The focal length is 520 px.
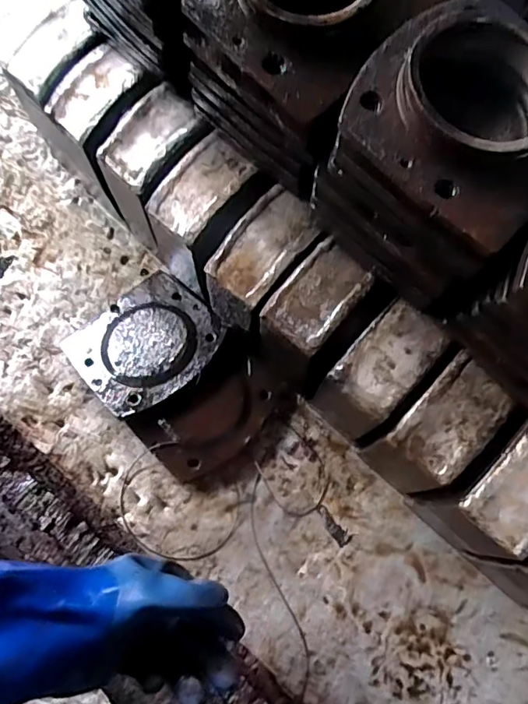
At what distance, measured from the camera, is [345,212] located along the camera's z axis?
0.410 m

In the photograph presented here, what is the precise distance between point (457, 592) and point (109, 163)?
0.559m

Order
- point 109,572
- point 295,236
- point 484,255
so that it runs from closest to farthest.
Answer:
point 484,255
point 109,572
point 295,236

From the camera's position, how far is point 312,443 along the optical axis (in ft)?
1.925

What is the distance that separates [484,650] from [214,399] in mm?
373

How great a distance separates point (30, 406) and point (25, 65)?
36.5cm

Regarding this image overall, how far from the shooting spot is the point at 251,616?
511mm

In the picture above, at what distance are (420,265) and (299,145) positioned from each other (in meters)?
0.134

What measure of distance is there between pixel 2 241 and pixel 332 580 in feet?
1.896

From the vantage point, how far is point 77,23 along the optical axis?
553mm

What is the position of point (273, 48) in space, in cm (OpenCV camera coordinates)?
(0.7, -22.1, 37.9)

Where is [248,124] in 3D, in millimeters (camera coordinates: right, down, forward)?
(-13, -197, 450)

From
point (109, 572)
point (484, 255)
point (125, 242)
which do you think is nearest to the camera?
point (484, 255)

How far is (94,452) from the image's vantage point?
56.3 cm

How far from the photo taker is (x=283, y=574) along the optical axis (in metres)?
0.533

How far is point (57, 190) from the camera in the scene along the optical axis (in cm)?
70.4

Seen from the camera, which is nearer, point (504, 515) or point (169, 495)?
point (504, 515)

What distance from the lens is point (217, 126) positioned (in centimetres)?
49.2

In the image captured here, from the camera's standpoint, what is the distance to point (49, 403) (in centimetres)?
58.5

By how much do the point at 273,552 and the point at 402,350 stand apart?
0.259 m

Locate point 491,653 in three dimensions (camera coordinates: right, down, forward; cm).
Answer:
(22.8, 30.3, 52.1)

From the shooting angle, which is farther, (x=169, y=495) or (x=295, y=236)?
(x=169, y=495)

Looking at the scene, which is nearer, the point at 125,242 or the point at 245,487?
the point at 245,487
